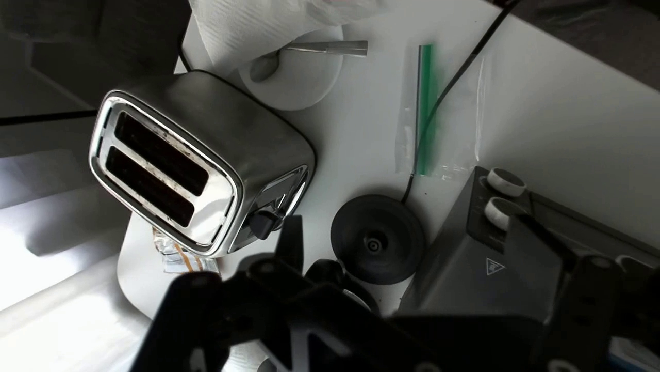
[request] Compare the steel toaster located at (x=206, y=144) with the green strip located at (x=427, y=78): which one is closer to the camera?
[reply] steel toaster
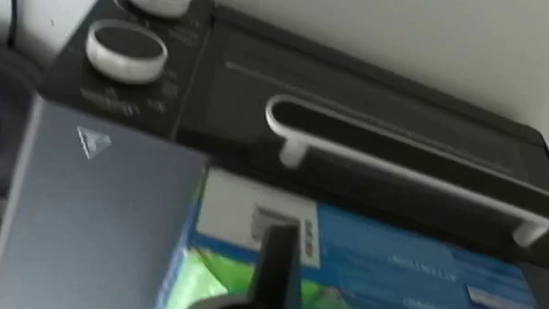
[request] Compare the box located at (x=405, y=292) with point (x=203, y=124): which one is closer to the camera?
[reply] box located at (x=405, y=292)
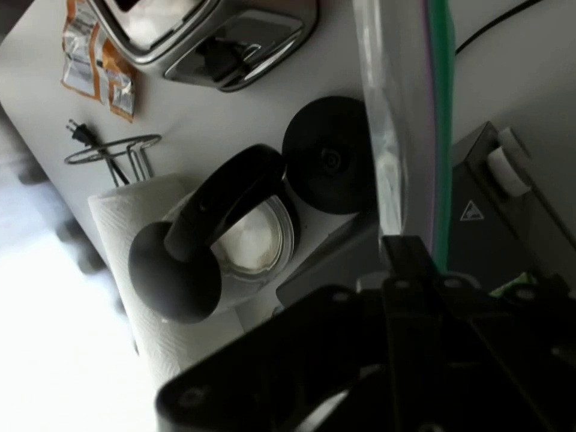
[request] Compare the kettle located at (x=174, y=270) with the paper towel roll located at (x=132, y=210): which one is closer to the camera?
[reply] kettle
